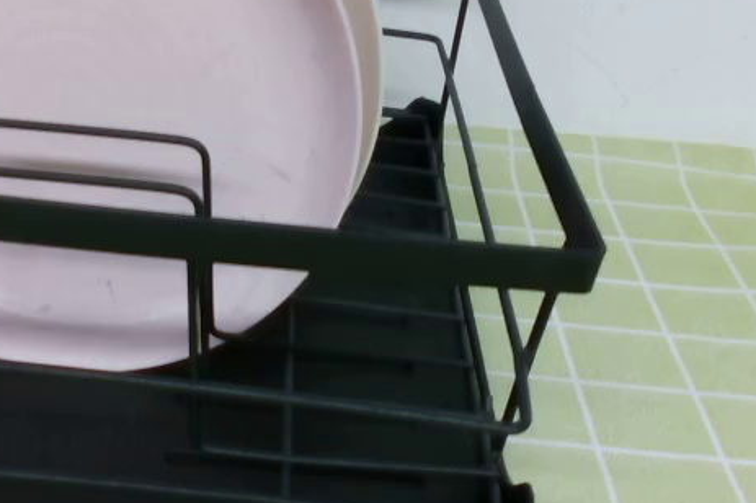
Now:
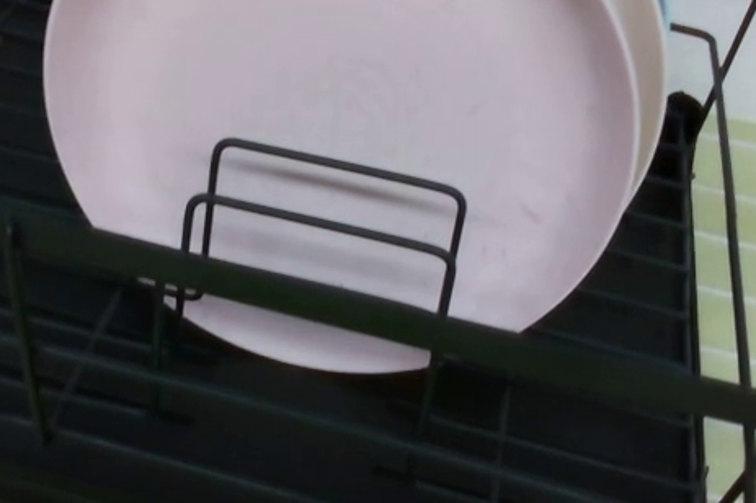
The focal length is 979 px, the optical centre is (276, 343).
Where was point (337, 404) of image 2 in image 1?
[120, 399]
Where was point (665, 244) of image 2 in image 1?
[426, 223]
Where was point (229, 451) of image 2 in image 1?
[4, 458]
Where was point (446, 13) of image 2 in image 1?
out of view
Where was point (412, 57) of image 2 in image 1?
[132, 21]
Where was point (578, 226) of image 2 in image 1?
[323, 172]
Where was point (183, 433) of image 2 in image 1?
out of view
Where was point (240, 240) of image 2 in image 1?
out of view
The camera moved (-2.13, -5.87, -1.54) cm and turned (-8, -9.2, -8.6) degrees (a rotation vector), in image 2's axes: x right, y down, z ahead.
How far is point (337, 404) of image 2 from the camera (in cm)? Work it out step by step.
Match in image 1: (120, 399)
Lens distortion: small
Corrected for the turn = (120, 399) rotated by (8, 9.2, 8.6) degrees = (282, 250)
Shift in y = 250 - 404 = -154 px
Pixels from centre = 250 - 343 = -93 px
Depth = (focal length * move down - pixels from centre * move ahead) / shift = (979 * (-5.87) - (-93) * (-1.54)) / (-154) = (-5746.73 - 143.22) / (-154) = -5889.95 / (-154) = 38.2 cm
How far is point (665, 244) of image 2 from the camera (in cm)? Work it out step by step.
Match in image 1: (426, 223)
Lens distortion: small
Corrected for the turn = (426, 223) rotated by (8, 9.2, 8.6) degrees = (627, 111)
Shift in y = 111 - 244 = -133 px
Pixels from centre = 111 - 343 = -232 px
Depth = (focal length * move down - pixels from centre * move ahead) / shift = (979 * (-5.87) - (-232) * (-1.54)) / (-133) = (-5746.73 - 357.28) / (-133) = -6104.01 / (-133) = 45.9 cm
